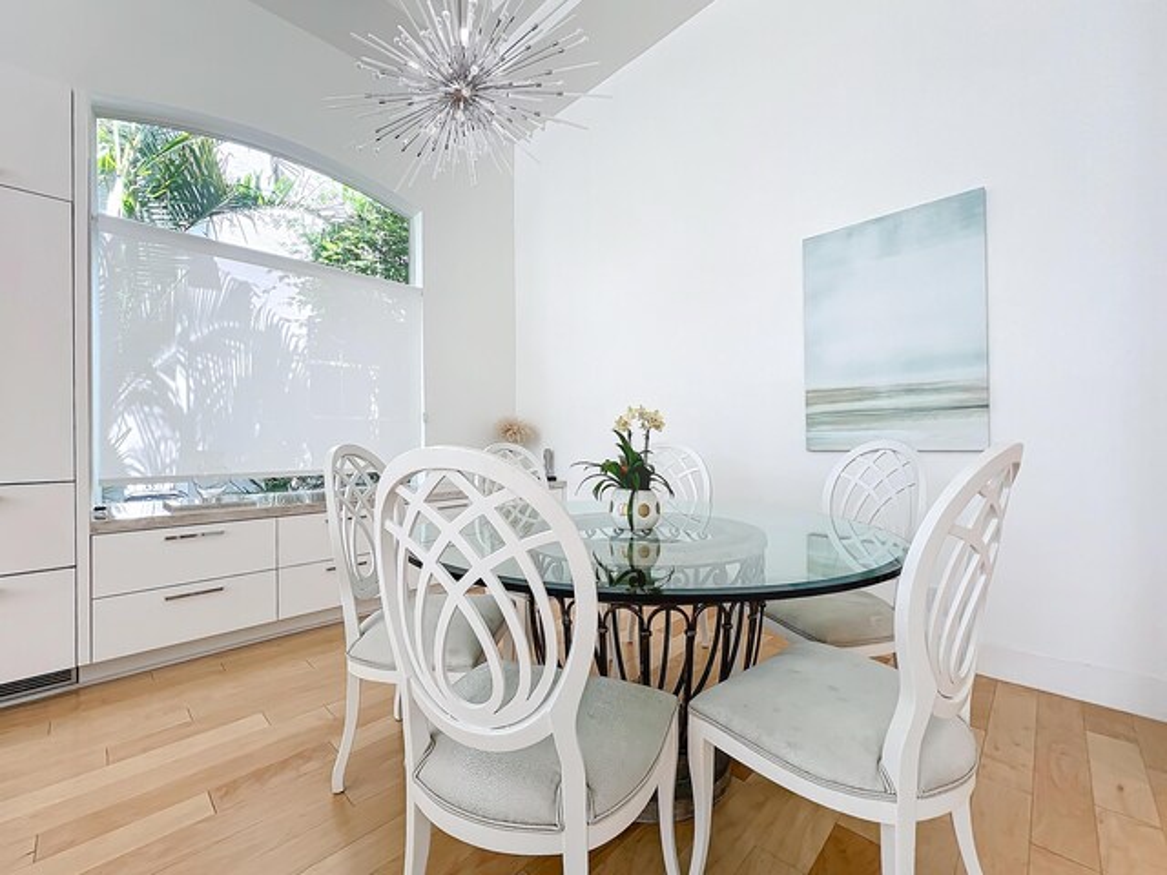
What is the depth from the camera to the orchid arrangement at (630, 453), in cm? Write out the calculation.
Edge pixels: (578, 486), (672, 487)
Physical span across the view ~ 28.2 cm
Span in the image = sqrt((672 - 578)**2 + (487 - 486)**2) = 94 px
Focal length ~ 530 px
Depth = focal length * physical span / span in the image = 530 * 28.2 / 94 = 159.0 cm
